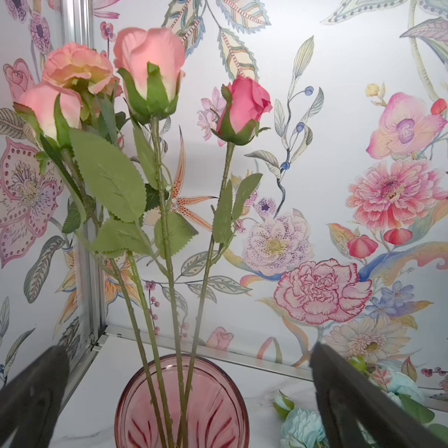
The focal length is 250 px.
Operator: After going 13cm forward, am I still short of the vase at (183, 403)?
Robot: no
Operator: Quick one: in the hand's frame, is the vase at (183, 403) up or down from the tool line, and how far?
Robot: down: 13.4cm
